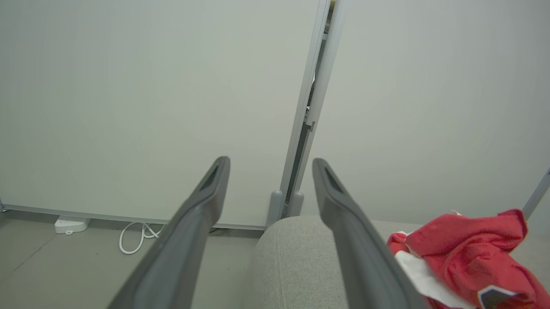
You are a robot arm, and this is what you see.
Kindly provide the distance between pixel (148, 208) and pixel (310, 22). (in centimetres) Leave out the unit. Answer: 77.6
Kindly provide the distance between pixel (425, 219) and pixel (235, 108). (in centimetres) Leave out the unit. Answer: 89.6
Kindly provide the distance between pixel (382, 45) and pixel (397, 51). (in centimetres) Leave out the unit. Answer: 5.2
Report the depth value at pixel (310, 22). (in centimetres) Leave out the unit. Answer: 55.8
Depth estimate for pixel (443, 149), please. (in centimetres) Leave out the unit. Answer: 74.5
